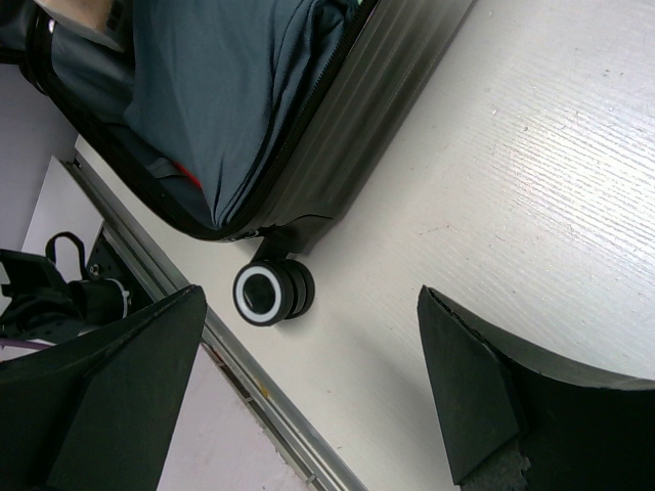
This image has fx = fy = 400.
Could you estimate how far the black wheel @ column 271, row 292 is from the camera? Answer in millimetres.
322 millimetres from the camera.
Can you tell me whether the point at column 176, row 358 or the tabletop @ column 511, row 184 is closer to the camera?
Should be the point at column 176, row 358.
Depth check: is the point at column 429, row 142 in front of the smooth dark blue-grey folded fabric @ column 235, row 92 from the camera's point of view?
nope
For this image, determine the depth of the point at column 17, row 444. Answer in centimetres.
It's roughly 6.1 centimetres from the lens.
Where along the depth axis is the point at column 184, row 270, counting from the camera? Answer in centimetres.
45.6 centimetres.
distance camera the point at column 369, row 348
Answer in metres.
I'd estimate 0.324 metres.
